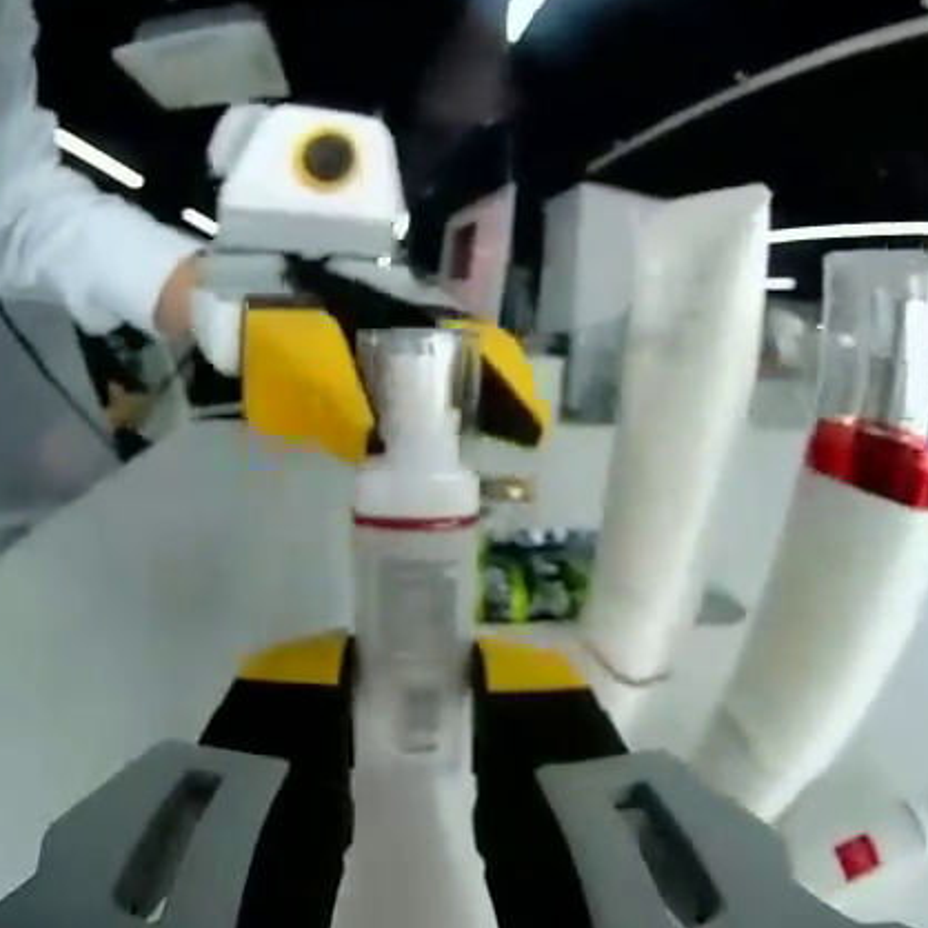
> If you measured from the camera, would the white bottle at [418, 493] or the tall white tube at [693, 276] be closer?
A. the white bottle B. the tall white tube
A. the white bottle
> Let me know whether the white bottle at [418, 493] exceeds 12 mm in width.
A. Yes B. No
A. Yes
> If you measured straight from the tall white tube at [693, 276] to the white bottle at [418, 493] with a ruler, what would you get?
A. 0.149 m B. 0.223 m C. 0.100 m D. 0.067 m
C. 0.100 m
